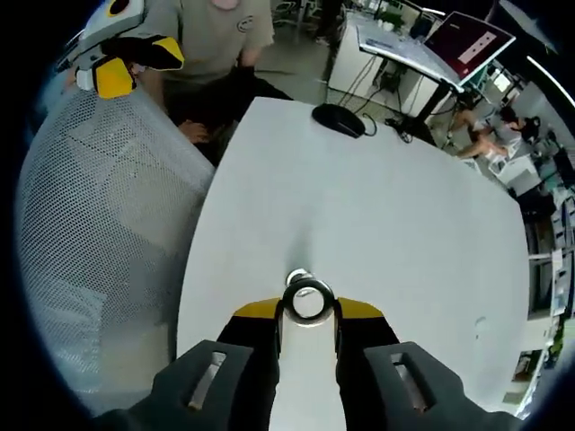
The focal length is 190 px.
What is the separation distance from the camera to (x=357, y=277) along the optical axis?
253mm

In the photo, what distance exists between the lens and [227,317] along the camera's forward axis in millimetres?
210

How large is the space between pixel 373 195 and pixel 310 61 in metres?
2.58

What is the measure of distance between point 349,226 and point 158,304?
1.050 feet

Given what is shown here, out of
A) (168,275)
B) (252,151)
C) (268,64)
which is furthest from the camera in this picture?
(268,64)

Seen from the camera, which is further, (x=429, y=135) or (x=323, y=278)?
(x=429, y=135)

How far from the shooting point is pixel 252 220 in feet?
0.86

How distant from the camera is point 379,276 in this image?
258 mm

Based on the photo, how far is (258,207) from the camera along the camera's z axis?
27.1 centimetres

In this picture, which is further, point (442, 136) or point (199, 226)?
point (442, 136)

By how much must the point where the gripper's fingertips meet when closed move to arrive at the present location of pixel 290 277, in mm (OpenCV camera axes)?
(-25, 25, 112)

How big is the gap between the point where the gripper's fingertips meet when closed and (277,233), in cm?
14.4

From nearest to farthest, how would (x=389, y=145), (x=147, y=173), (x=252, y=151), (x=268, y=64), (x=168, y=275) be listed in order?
(x=147, y=173) < (x=168, y=275) < (x=252, y=151) < (x=389, y=145) < (x=268, y=64)

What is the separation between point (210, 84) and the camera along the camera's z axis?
55.0 cm

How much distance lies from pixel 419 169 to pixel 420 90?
6.080ft

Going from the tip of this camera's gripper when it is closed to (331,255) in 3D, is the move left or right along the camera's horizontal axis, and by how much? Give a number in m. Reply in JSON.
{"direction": "right", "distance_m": 0.032}

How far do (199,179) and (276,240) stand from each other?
159mm

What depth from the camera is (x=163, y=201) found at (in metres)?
0.22

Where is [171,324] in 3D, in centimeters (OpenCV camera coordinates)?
(-21.1, 17.8, 21.7)

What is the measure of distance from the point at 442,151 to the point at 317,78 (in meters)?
1.91

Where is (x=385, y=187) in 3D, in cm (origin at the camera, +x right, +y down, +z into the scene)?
(15.4, -5.2, 31.8)

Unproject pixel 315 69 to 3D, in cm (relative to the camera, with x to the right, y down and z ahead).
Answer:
(18.1, -179.5, 182.1)

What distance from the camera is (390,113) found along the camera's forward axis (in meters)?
1.68

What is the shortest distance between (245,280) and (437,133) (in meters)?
2.39

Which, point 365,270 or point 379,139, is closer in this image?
point 365,270

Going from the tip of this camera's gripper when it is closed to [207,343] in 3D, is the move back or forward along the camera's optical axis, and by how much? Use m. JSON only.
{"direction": "back", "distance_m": 0.072}

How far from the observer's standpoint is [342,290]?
244mm
